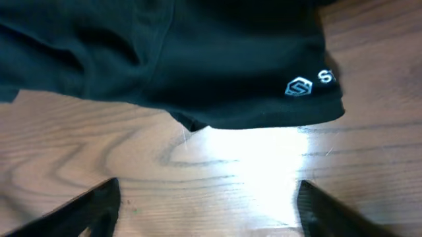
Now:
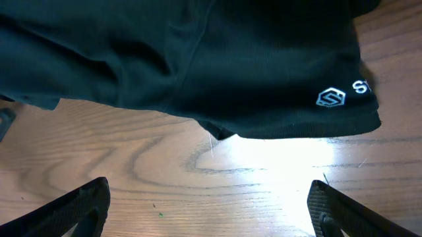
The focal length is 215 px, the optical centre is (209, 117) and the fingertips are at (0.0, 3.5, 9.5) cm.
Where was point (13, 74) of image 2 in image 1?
out of view
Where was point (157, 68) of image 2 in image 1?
[126, 58]
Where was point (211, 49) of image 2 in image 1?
[180, 39]
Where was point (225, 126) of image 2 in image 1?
[197, 117]
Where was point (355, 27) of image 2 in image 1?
[320, 18]
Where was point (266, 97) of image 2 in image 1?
[237, 87]
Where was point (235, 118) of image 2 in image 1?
[206, 109]
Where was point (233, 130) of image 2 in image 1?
[205, 121]
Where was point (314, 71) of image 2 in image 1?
[282, 60]
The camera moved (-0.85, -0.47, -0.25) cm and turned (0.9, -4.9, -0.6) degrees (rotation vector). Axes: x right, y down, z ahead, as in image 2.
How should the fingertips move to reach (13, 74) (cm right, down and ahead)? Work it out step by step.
In image 1: out of view, so can't triangulate
Depth ≈ 20.3 cm
Right of the camera ≈ -18.7 cm
Down from the camera ≈ -4.2 cm
Offset = (right, down, depth) - fingertips = (-18.7, -4.2, 20.3) - (0.0, 3.5, 9.5) = (-18.7, -7.7, 10.8) cm
Would closing now pinch that exact spot? no
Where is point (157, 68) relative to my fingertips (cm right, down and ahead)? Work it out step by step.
In image 1: (126, 58)
Lens distortion: small
With the camera's turn undone = (126, 58) rotated by (-0.9, 4.9, 0.6) degrees = (147, 62)
Parallax in x = 147 - 157 = -10 px
Pixels from centre = 147 - 209 = -62 px
Depth = (focal length × move right - pixels from centre × move ahead) / parallax = (215 × (-0.85) - (-62) × (-0.25)) / (-10) = (-182.75 - 15.5) / (-10) = -198.25 / (-10) = 19.8 cm
Right of the camera = (x - centre x) × depth / focal length = (157 - 209) × 19.8 / 215 = -4.8 cm
Down from the camera = (y - centre y) × depth / focal length = (68 - 117) × 19.8 / 215 = -4.5 cm
Offset = (right, down, depth) - fingertips = (-4.8, -4.5, 19.8) - (0.0, 3.5, 9.5) = (-4.8, -8.0, 10.3) cm
Would closing now pinch that exact spot? no
